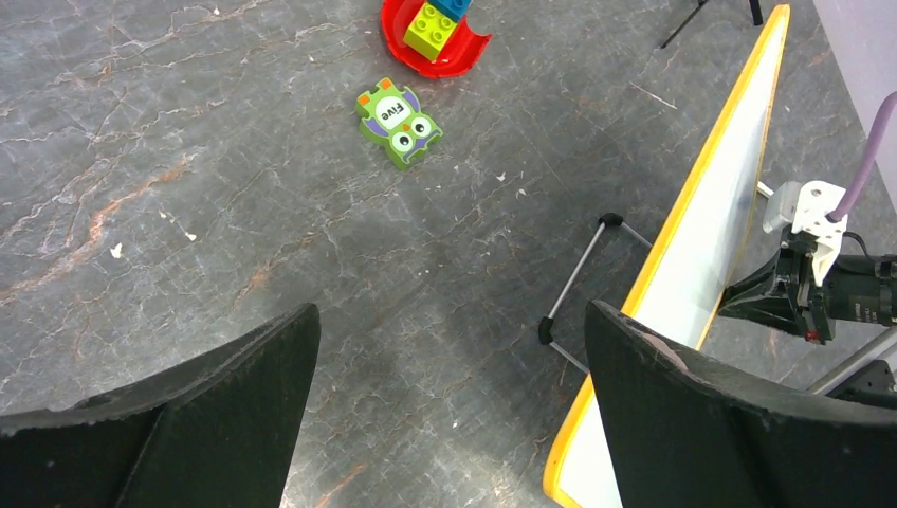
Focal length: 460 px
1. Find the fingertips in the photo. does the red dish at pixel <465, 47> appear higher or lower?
higher
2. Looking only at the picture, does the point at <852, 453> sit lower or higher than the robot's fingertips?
lower
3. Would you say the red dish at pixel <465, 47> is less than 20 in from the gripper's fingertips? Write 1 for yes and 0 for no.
1
